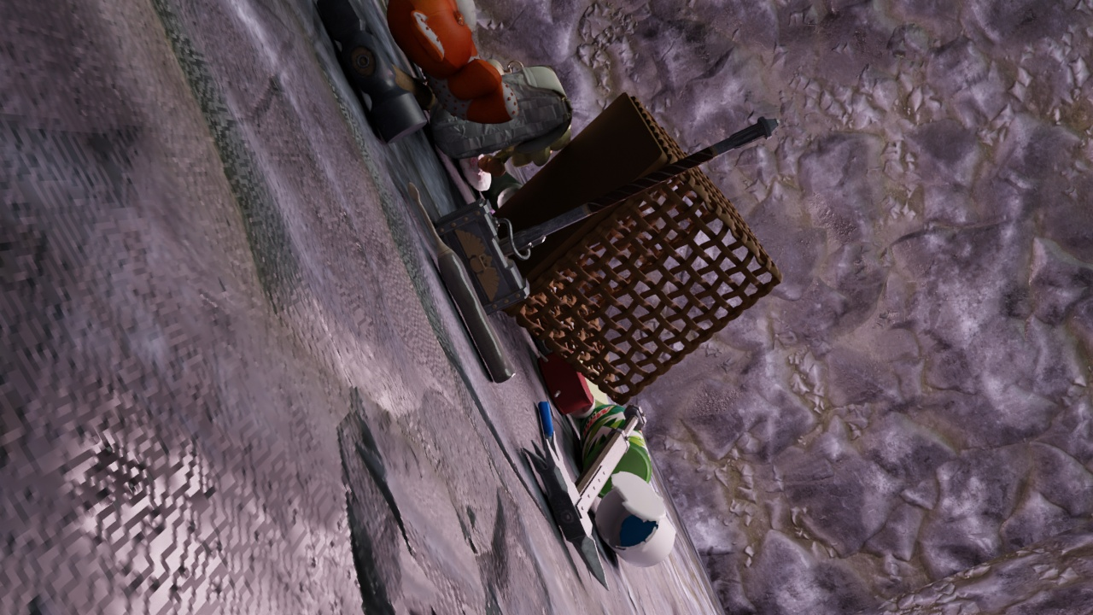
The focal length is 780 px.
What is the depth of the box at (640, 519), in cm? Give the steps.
Opposite edges: (634, 474), (634, 565)
Physical size parallel to the image plane ≈ 10.4 cm
Size in the image = 565 − 474 = 91 px
Depth = focal length × physical size ÷ size in the image = 780 × 10.4 ÷ 91 = 89.1 cm
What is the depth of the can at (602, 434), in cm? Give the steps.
Opposite edges: (602, 404), (602, 497)
Physical size parallel to the image plane ≈ 11.9 cm
Size in the image = 497 − 404 = 93 px
Depth = focal length × physical size ÷ size in the image = 780 × 11.9 ÷ 93 = 99.8 cm
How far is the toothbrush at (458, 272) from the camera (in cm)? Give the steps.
Opposite edges: (409, 184), (506, 381)
Physical size parallel to the image plane ≈ 18.6 cm
Size in the image = √((506 − 409)² + (381 − 184)²) = 220 px
Depth = focal length × physical size ÷ size in the image = 780 × 18.6 ÷ 220 = 65.9 cm
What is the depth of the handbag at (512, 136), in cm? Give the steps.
Opposite edges: (429, 115), (571, 115)
Physical size parallel to the image plane ≈ 17.8 cm
Size in the image = 571 − 429 = 142 px
Depth = focal length × physical size ÷ size in the image = 780 × 17.8 ÷ 142 = 97.8 cm
